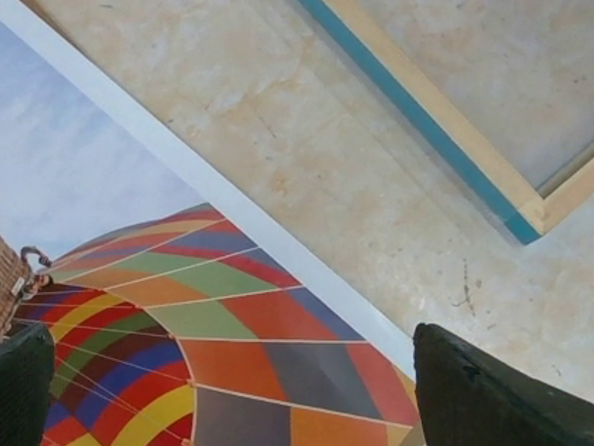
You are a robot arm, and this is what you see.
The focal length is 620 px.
| lens-to-point at <144, 163> distance (cm) | 34.1 |
| distance from camera to the point at <168, 67> (cm) | 36.2 |
| the point at <345, 150> distance from lens (cm) | 36.0 |
| distance from camera to the balloon @ <248, 332> (cm) | 32.2 |
| camera-to-point at <456, 297> distance (cm) | 34.5 |
| sensor-to-point at <90, 103> distance (cm) | 34.7 |
